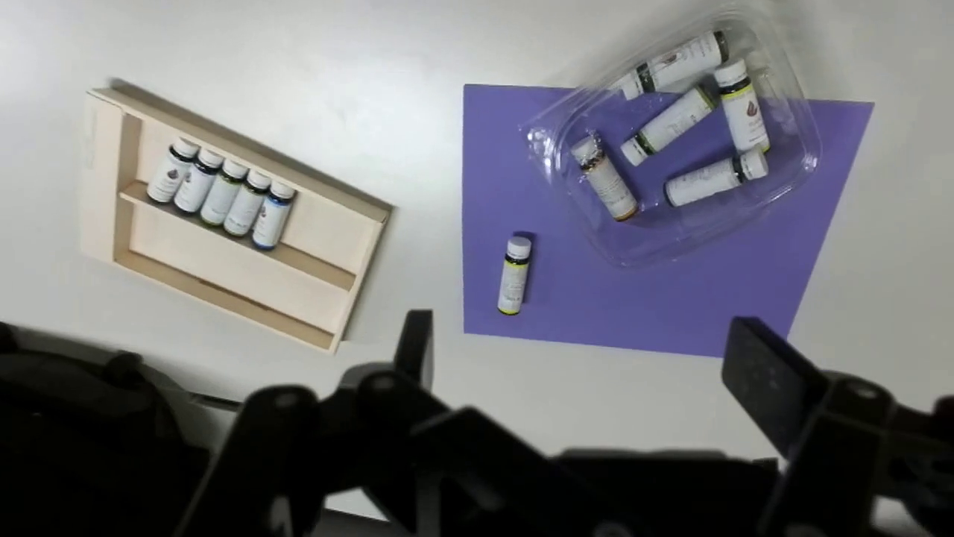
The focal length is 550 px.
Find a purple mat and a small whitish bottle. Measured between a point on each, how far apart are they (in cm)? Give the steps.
Purple mat: pixel (633, 314), depth ≈ 55.6 cm
Small whitish bottle: pixel (513, 277), depth ≈ 52.3 cm
Offset in the image plane ≈ 13.1 cm
Depth offset = 55.6 - 52.3 = 3.3 cm
Total distance = √(offset in the image plane² + depth offset²) = √(13.1² + 3.3²) = 13.5 cm
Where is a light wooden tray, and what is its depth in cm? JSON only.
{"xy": [226, 262], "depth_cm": 58.5}
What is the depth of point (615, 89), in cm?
44.9
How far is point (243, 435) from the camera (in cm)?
9.7
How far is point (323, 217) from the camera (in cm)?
54.4
